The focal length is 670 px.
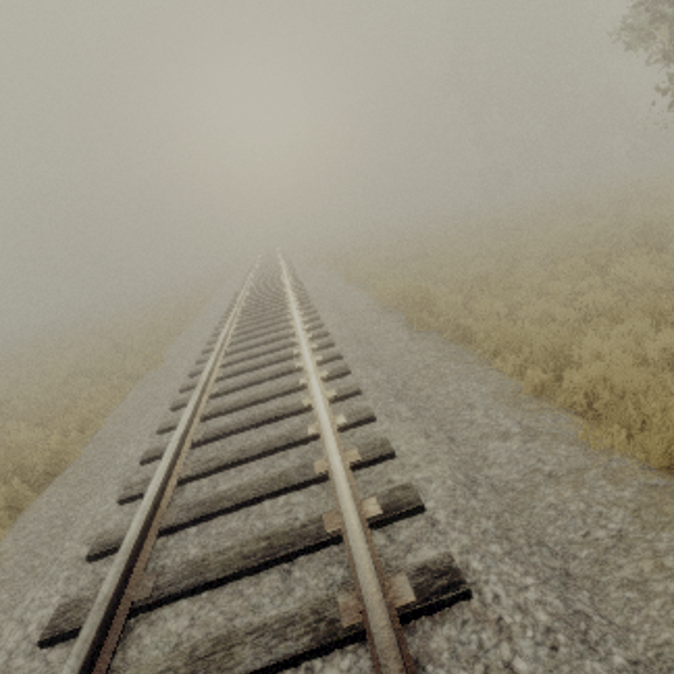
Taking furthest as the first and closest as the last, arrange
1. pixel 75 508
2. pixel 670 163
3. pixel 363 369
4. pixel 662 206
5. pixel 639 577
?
pixel 670 163, pixel 662 206, pixel 363 369, pixel 75 508, pixel 639 577

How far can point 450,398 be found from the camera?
704cm

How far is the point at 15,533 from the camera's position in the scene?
7.19 m

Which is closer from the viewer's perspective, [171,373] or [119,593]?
[119,593]

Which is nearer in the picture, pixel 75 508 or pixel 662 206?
pixel 75 508

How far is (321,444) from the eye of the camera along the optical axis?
643 cm

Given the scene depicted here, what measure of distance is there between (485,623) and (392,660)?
2.02 feet

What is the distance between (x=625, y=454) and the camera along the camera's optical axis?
4.89 meters

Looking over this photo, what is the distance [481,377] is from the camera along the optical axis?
7.59 metres

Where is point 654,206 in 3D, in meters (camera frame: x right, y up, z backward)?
(9.02, 3.68, -17.80)

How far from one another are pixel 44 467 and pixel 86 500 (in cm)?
235

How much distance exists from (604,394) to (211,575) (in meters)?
3.64

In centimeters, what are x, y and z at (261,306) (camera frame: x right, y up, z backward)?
(-204, 87, -1927)

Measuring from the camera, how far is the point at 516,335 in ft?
29.9

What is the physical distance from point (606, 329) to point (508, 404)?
2.79 metres

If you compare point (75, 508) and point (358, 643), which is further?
point (75, 508)

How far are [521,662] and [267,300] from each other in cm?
1787

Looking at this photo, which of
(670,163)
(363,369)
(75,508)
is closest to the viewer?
(75,508)

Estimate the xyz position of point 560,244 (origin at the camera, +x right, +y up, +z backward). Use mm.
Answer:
(5434, 2235, -15455)

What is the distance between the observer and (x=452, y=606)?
339 cm

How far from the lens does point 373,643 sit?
3.19 metres
